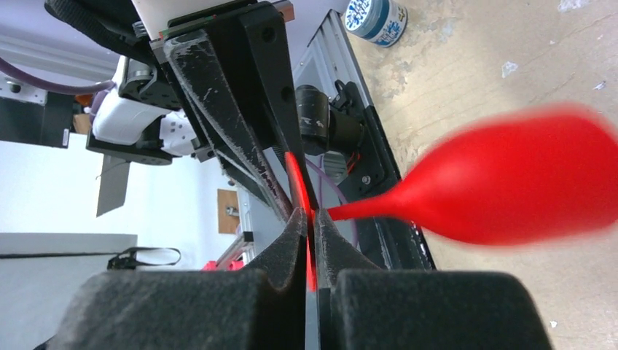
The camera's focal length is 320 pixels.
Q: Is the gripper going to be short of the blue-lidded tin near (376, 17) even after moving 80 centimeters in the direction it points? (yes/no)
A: No.
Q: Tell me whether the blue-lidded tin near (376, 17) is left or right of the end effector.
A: I'd say right.
